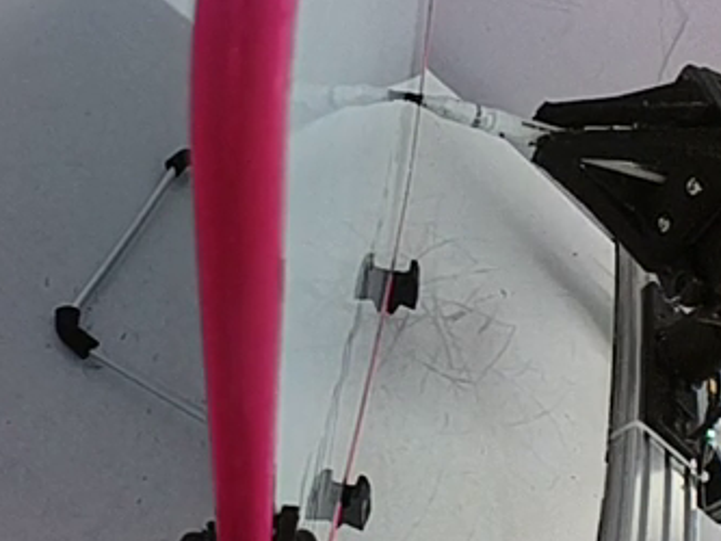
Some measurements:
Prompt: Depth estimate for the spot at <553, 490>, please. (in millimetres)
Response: 472 millimetres

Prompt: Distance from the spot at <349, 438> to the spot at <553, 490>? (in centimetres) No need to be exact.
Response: 17 centimetres

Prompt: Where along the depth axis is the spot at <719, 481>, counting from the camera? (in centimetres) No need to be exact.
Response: 59 centimetres

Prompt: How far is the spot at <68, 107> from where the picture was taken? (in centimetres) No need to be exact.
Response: 40 centimetres

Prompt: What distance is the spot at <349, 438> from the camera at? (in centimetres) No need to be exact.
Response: 39 centimetres

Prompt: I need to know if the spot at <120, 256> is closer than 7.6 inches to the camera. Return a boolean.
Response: false

